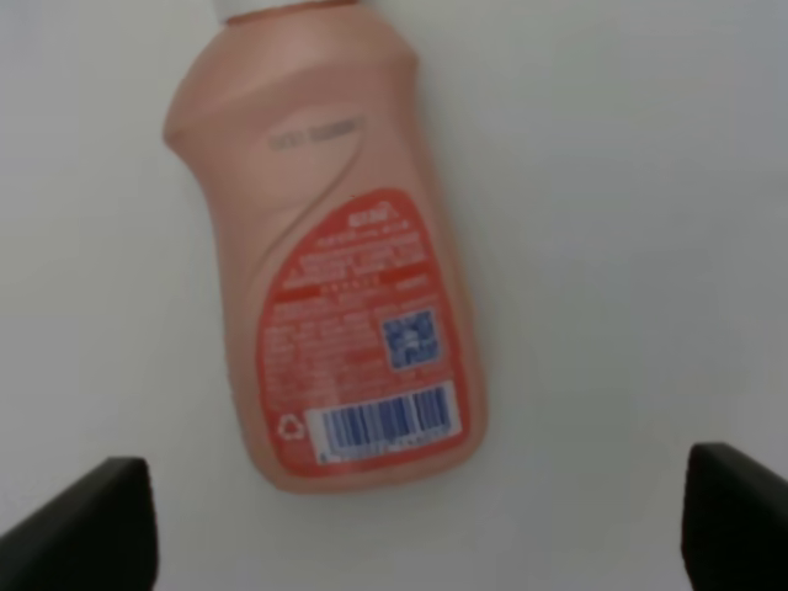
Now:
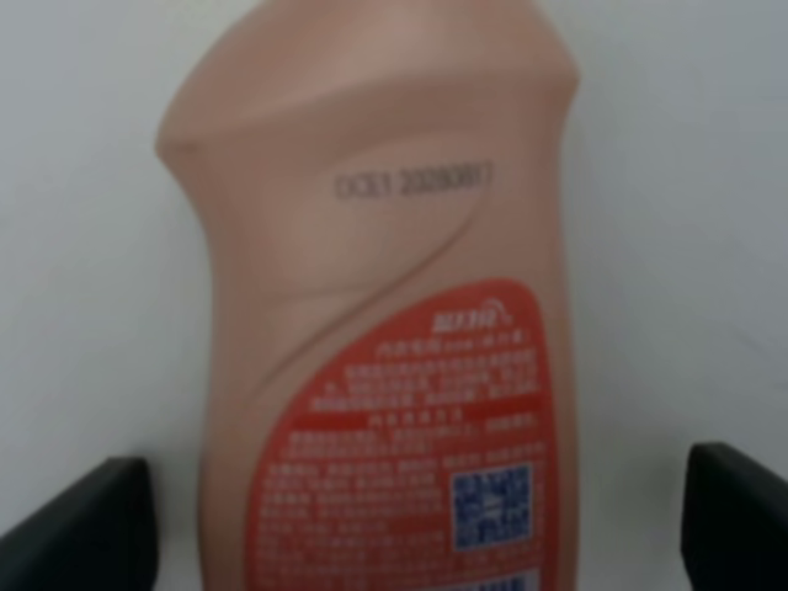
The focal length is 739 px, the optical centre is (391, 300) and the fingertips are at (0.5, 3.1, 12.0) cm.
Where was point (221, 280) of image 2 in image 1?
[215, 214]
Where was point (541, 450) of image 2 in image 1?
[436, 298]
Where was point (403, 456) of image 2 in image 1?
[346, 311]
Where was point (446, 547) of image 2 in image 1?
[386, 369]
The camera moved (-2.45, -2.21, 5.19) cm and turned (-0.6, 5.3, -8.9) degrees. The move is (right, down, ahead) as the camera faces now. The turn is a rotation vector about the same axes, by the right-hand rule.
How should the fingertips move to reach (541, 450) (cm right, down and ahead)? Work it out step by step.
Match in image 1: (436, 298)
Lens distortion: small
With the camera's turn undone = (436, 298) rotated by (0.6, -5.3, 8.9) degrees = (368, 292)
Parallax in x = 368 - 541 = -173 px
Pixels from centre = 368 - 391 = -23 px
Depth = (focal length × move right - pixels from centre × move ahead) / parallax = (739 × (-2.45) - (-23) × 5.19) / (-173) = (-1810.55 - (-119.37)) / (-173) = -1691.18 / (-173) = 9.8 cm
Right of the camera = (x - centre x) × depth / focal length = (541 - 391) × 9.8 / 739 = 2.0 cm
Down from the camera = (y - centre y) × depth / focal length = (450 - 300) × 9.8 / 739 = 2.0 cm
Offset = (right, down, depth) - fingertips = (2.0, 2.0, 9.8) - (0.5, 3.1, 12.0) = (1.5, -1.1, -2.2) cm
Would the fingertips close on that exact spot? no
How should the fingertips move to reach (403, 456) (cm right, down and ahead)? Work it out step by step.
Match in image 1: (346, 311)
Lens distortion: small
With the camera's turn undone = (346, 311) rotated by (0.6, -5.3, 8.9) degrees = (277, 291)
Parallax in y = 291 - 456 = -165 px
Pixels from centre = 291 - 300 = -9 px
Depth = (focal length × move down - pixels from centre × move ahead) / parallax = (739 × (-2.21) - (-9) × 5.19) / (-165) = (-1633.19 - (-46.71)) / (-165) = -1586.48 / (-165) = 9.6 cm
Right of the camera = (x - centre x) × depth / focal length = (403 - 391) × 9.6 / 739 = 0.2 cm
Down from the camera = (y - centre y) × depth / focal length = (456 - 300) × 9.6 / 739 = 2.0 cm
Offset = (right, down, depth) - fingertips = (0.2, 2.0, 9.6) - (0.5, 3.1, 12.0) = (-0.3, -1.1, -2.4) cm
Would the fingertips close on that exact spot? no
